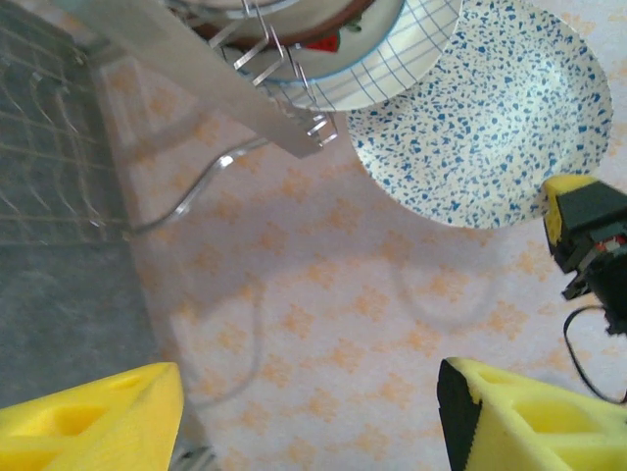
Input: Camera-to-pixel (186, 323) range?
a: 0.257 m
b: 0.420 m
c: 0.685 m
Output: c
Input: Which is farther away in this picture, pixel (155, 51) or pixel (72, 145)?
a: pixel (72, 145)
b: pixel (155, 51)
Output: a
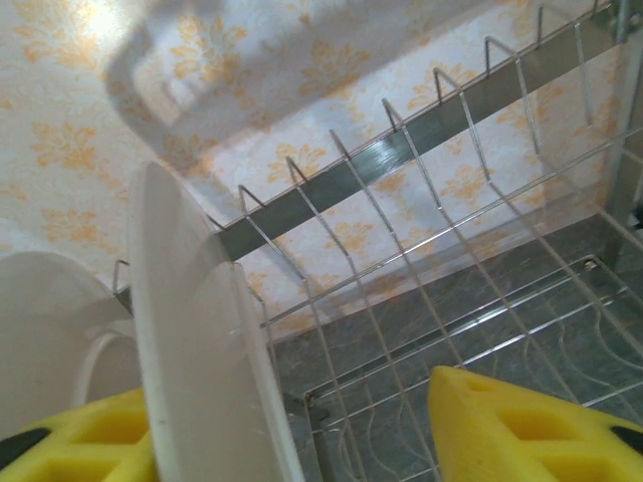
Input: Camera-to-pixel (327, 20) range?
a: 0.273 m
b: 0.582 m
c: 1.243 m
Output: a
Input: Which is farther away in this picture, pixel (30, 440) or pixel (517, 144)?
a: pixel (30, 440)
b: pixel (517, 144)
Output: b
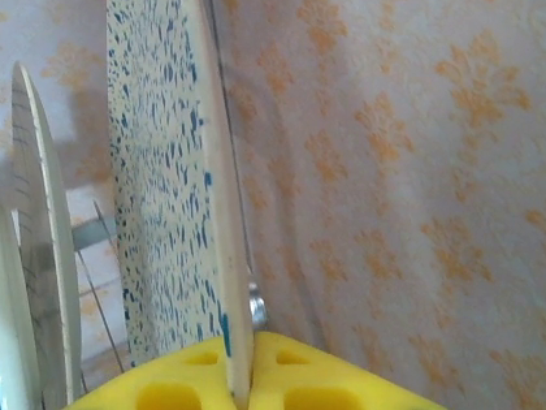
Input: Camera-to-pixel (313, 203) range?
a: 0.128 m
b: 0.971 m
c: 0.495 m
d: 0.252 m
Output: c
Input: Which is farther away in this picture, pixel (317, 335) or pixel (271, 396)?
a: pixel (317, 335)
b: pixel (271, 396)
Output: a
